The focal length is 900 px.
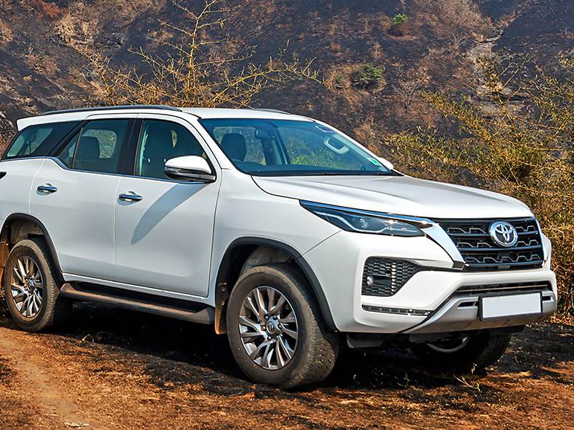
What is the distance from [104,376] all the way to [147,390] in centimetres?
50

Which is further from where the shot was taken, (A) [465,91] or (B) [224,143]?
(A) [465,91]

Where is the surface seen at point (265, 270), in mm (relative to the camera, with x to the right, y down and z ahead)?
(-136, 349, 5670)

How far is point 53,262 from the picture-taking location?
742cm

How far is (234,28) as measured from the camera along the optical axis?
4706 centimetres

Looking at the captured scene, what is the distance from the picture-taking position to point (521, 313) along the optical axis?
18.2ft

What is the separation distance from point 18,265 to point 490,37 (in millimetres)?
40688

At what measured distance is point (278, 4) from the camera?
48.3 metres

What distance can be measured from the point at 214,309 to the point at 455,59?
39324 millimetres

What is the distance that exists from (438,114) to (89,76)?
1719 cm

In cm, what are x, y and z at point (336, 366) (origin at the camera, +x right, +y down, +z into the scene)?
(37, 111, 660)

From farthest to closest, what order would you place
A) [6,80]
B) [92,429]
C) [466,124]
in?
[6,80], [466,124], [92,429]

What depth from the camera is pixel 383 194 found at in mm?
5513

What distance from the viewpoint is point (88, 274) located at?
7.11 metres

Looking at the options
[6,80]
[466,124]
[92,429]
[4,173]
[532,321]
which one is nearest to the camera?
[92,429]

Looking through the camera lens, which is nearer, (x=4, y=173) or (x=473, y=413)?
(x=473, y=413)

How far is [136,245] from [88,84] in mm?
38254

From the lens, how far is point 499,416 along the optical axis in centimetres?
538

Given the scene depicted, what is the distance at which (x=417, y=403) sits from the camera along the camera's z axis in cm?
563

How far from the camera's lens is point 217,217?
6.01 m

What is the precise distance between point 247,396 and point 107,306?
4.01 meters

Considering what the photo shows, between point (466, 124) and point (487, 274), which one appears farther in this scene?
point (466, 124)

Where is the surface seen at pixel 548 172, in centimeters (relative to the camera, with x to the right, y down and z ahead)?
(295, -47, 1021)
